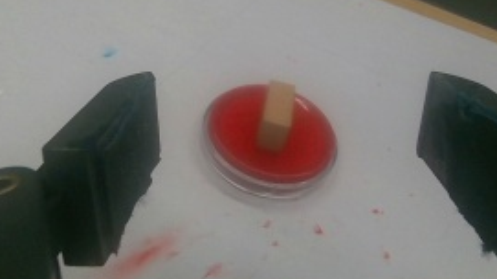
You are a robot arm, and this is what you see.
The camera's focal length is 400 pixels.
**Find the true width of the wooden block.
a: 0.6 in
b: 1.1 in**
a

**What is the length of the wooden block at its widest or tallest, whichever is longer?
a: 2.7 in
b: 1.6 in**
b

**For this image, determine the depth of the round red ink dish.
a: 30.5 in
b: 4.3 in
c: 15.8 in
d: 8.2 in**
d

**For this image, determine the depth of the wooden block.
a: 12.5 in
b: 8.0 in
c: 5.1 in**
b

